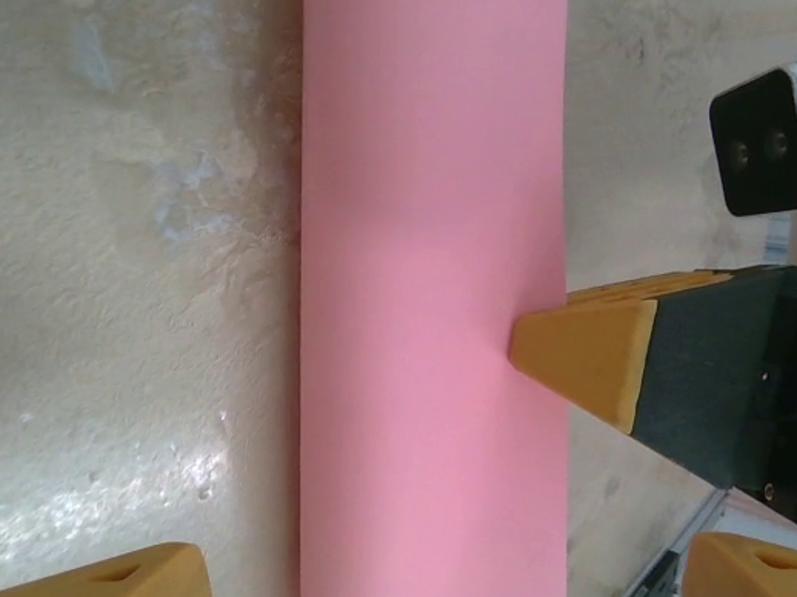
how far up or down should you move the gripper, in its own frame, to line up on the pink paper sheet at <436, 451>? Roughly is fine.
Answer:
Down 1 in
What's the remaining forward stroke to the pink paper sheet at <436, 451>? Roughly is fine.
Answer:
Approximately 3 in
